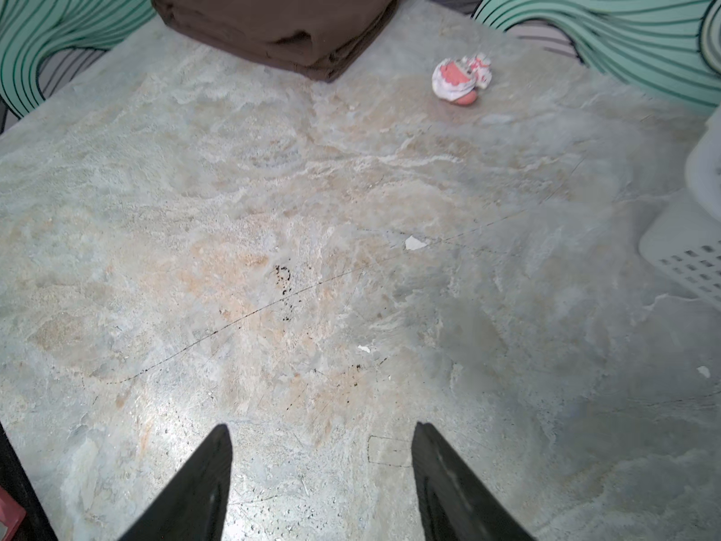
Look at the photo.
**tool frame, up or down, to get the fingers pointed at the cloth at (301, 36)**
up

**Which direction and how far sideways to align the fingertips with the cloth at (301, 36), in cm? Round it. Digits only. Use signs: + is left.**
2

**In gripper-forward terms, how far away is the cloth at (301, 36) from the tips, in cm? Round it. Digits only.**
39

